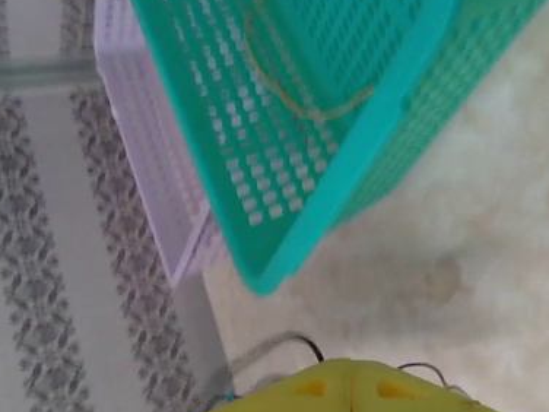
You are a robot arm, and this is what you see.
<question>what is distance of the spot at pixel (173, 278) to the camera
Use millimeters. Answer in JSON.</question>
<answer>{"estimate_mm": 619}</answer>
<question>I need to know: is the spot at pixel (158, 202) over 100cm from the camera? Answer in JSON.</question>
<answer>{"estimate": false}</answer>
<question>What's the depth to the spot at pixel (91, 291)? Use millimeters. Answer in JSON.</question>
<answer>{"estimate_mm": 835}</answer>
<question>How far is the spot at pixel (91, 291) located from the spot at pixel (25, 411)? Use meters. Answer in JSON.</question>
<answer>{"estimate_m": 0.162}</answer>
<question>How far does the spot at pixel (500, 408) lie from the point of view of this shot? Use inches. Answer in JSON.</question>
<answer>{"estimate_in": 12.8}</answer>
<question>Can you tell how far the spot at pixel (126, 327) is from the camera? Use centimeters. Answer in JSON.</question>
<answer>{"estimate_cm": 83.7}</answer>
